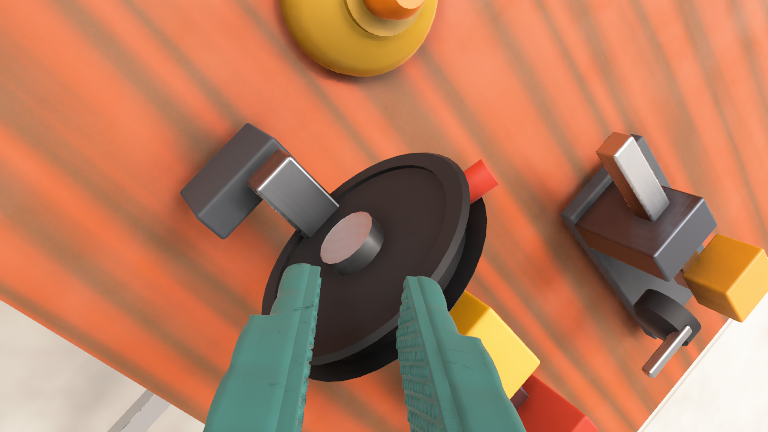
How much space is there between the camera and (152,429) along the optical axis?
1155 millimetres

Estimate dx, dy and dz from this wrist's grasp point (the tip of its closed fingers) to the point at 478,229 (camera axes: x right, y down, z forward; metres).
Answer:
(0.043, -0.024, 0.028)

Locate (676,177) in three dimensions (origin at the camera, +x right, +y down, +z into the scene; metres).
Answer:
(0.229, -0.030, 0.494)

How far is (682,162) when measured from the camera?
49.2 centimetres

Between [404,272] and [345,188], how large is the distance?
0.249 feet

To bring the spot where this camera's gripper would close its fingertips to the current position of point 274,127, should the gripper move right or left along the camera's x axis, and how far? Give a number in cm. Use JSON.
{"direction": "left", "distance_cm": 5.0}

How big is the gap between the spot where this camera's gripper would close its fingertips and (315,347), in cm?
3.0

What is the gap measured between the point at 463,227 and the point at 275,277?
0.315ft

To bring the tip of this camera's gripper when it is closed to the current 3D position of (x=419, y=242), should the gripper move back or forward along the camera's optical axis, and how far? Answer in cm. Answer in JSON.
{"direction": "forward", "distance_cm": 2.4}

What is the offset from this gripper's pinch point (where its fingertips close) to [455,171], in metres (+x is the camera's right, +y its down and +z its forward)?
(0.036, -0.046, 0.036)

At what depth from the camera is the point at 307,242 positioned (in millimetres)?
281

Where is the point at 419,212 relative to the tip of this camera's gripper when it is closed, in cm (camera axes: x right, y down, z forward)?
(2.2, -3.0, 3.6)

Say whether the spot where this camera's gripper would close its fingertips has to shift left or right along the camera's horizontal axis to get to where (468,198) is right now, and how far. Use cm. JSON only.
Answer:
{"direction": "right", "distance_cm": 3.9}

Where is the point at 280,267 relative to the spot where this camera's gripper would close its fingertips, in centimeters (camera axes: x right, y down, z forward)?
(-3.7, -0.6, 7.2)

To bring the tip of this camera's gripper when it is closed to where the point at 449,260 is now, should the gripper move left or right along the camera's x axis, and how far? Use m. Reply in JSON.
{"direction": "right", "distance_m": 0.030}

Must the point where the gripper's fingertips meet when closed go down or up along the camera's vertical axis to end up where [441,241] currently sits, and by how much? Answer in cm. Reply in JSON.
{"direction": "up", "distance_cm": 2.0}

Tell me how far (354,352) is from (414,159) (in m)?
0.091

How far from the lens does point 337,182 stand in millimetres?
363

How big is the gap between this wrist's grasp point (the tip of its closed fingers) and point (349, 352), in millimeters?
19

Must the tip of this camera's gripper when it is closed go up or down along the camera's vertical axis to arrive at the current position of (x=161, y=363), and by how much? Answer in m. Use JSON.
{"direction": "down", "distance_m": 0.052}
